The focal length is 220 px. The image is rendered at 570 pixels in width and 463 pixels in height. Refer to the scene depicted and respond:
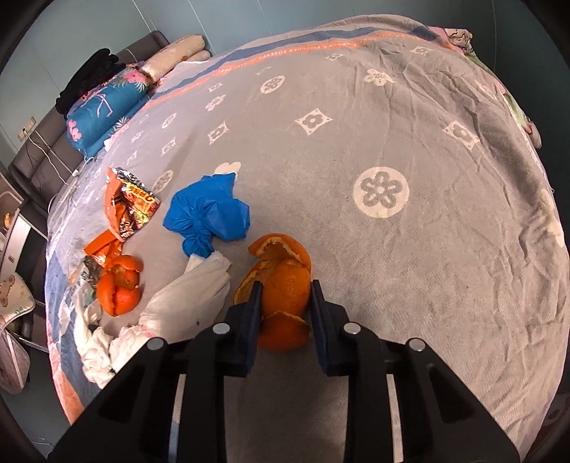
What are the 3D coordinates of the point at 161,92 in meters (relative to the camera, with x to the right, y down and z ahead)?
(-0.511, -0.566, 0.650)

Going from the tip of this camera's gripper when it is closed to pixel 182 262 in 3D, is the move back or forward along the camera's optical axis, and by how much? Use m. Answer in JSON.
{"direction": "forward", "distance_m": 0.051}

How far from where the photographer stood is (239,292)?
12.7 centimetres

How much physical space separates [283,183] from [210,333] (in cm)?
14.0

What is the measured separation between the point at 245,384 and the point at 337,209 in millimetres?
134

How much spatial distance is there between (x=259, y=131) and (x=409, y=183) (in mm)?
180

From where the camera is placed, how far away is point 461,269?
9.9 centimetres

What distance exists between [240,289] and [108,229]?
22.5cm

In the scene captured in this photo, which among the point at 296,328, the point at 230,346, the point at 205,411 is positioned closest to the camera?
the point at 205,411

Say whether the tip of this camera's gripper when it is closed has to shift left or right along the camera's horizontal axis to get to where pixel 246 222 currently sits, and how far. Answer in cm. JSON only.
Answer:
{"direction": "left", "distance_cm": 3.1}

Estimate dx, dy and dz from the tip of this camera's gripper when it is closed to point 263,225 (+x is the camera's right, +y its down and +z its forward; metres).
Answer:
(-0.019, -0.041, 0.042)

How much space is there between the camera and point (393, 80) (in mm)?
204

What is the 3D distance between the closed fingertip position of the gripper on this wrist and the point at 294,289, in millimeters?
21

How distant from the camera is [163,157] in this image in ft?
1.064

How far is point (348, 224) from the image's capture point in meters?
0.145

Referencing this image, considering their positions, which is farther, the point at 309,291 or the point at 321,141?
the point at 321,141

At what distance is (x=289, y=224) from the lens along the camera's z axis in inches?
6.40

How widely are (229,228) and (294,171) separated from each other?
7.7 centimetres

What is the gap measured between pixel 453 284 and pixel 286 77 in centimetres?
34.8

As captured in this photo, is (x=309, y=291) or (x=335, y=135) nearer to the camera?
(x=309, y=291)

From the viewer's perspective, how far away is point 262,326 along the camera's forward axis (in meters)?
0.101

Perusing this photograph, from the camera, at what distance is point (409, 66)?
0.663 feet

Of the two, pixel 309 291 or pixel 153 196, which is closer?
pixel 309 291

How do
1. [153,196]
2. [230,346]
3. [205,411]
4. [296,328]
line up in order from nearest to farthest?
[205,411] → [230,346] → [296,328] → [153,196]

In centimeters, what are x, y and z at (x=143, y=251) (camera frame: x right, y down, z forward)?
(-16.2, 2.4, 21.0)

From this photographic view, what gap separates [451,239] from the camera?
11.1cm

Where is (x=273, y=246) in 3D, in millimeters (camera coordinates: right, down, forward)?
(-8, 9, 128)
